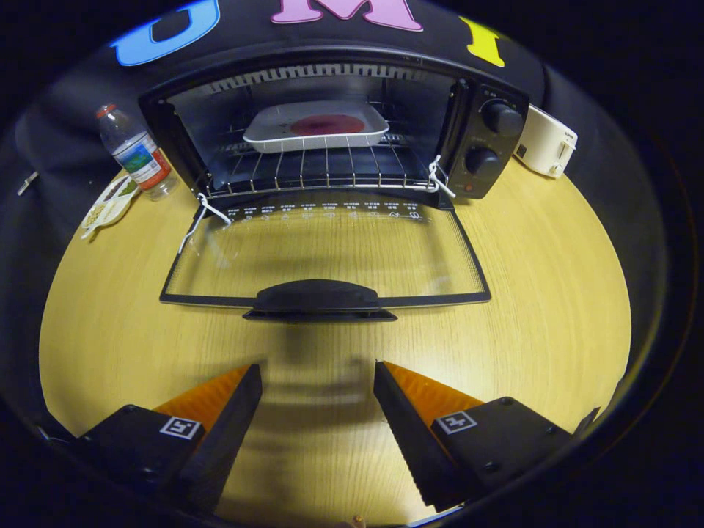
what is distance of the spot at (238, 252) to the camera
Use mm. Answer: I'd say 221mm.
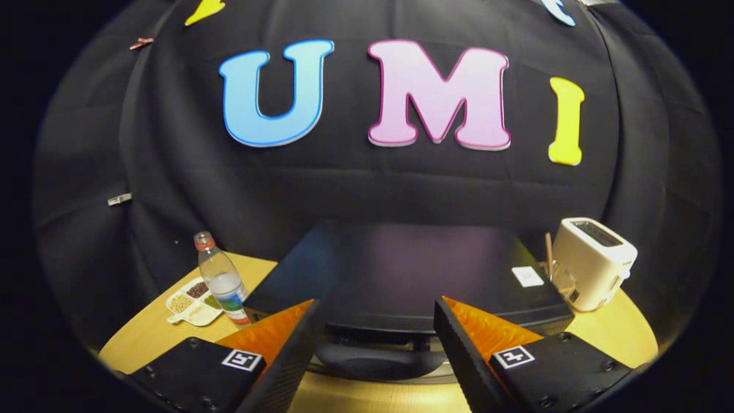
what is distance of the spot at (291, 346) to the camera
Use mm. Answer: I'd say 86mm.
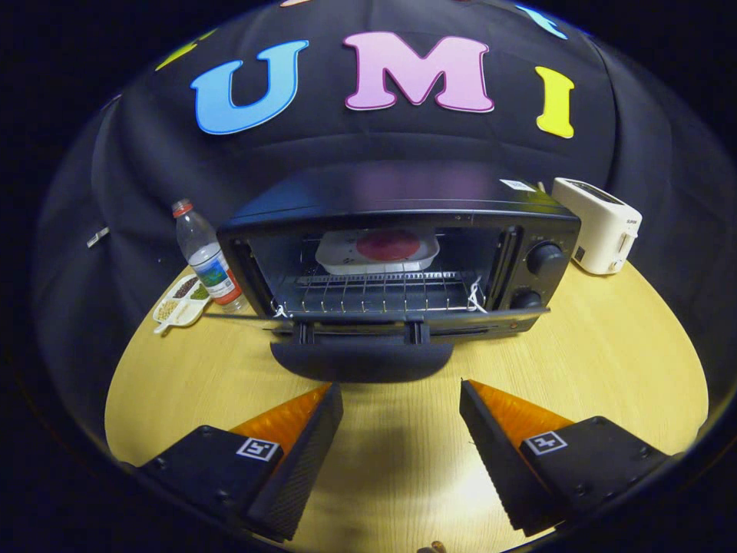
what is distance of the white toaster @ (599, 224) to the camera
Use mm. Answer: I'd say 291mm.
